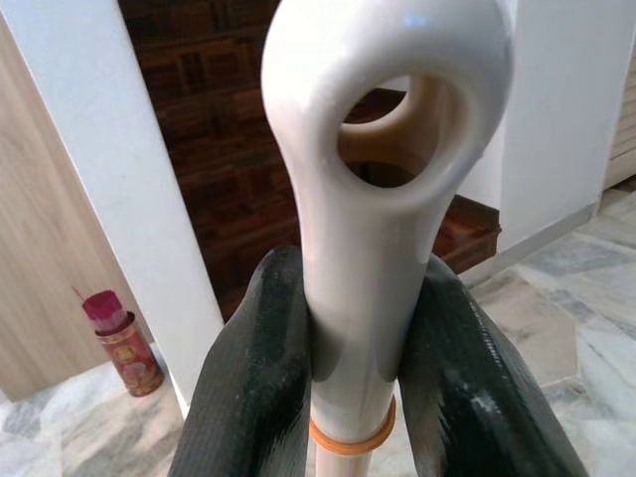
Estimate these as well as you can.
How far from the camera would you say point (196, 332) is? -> 87.4 cm
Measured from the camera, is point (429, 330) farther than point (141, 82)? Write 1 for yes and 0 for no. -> 0
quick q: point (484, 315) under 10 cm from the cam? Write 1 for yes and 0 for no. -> 1
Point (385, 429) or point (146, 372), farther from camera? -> point (146, 372)
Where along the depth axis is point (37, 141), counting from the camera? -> 95.5 cm
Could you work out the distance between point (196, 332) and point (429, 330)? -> 88.2 cm
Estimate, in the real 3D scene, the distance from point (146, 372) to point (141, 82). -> 78.5 cm
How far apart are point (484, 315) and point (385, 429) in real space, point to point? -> 5.1 cm
